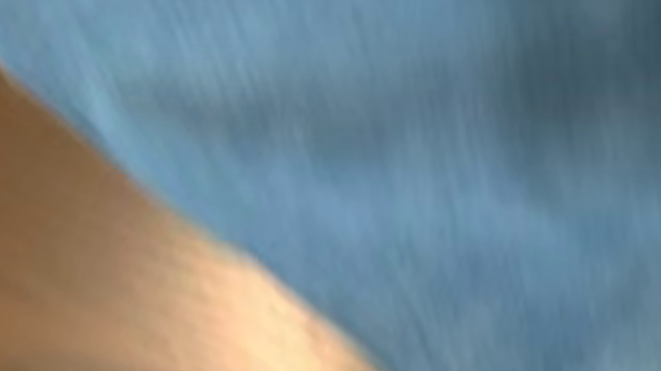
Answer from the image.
What's the distance to the spot at pixel (563, 179) from the camera position? [inches] Round it.
=> 8 inches
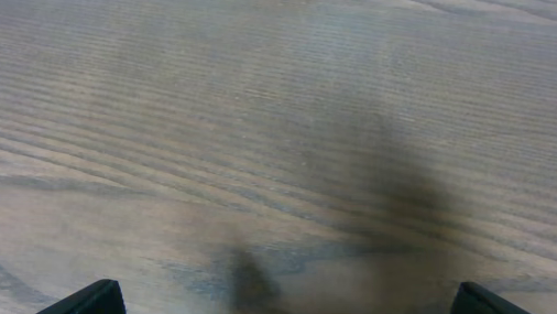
What's the distance to the spot at pixel (10, 149) from the camera position? [inches] Round it.
=> 8 inches
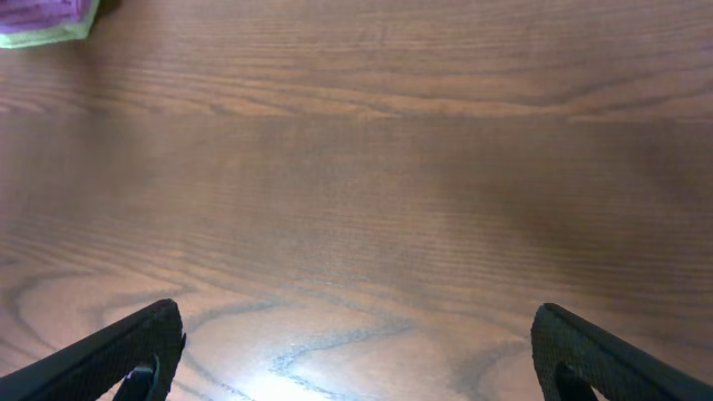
What's the distance to the spot at pixel (589, 121) from the camera position? [inches] Round it.
=> 12 inches
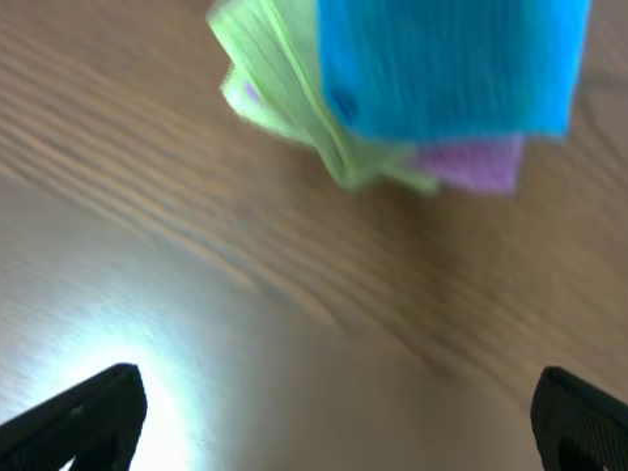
What's the distance to the spot at pixel (109, 234) from the camera position? [inches] Round it.
=> 11 inches
